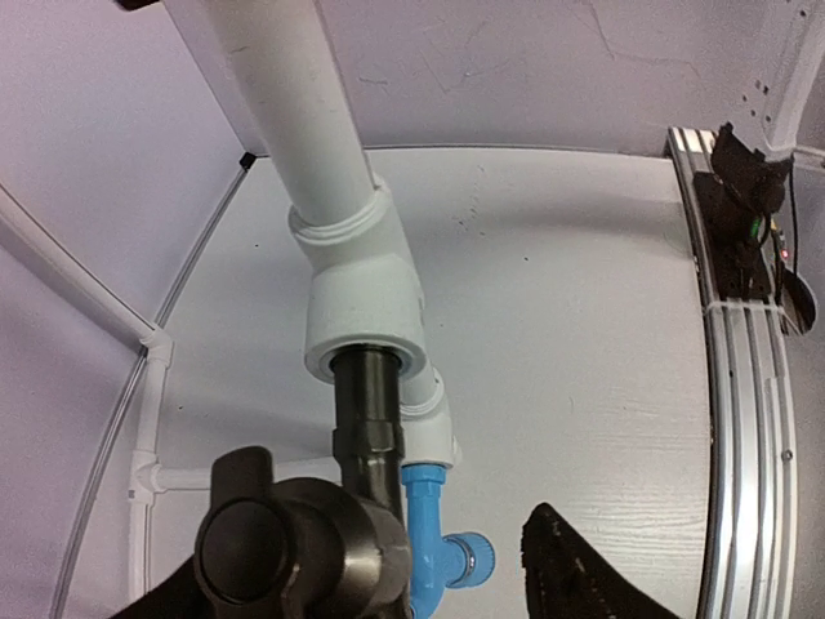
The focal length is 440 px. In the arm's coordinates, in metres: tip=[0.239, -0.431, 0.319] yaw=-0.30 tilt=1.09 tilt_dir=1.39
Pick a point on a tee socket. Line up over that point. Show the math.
Tee socket: pixel (365, 310)
Spot straight below the gripper: (403, 524)
Gap right in the image ≈ -0.008 m
Gap up in the image ≈ 0.057 m
Image right, in the arm's axes = (cos(yaw), sin(yaw)) = (cos(-0.30), sin(-0.30)) = (0.955, -0.296)
Image up, in the arm's axes = (-sin(yaw), cos(yaw)) = (0.296, 0.955)
Move = gap right × image right + gap up × image up = -0.008 × (0.955, -0.296) + 0.057 × (0.296, 0.955) = (0.009, 0.057) m
Target = tip + move = (0.239, -0.431) + (0.009, 0.057) = (0.248, -0.374) m
Distance to move = √(0.009² + 0.057²) = 0.058 m
Lined up before the move (within 0.02 m)? 0.058 ≥ 0.02, so no
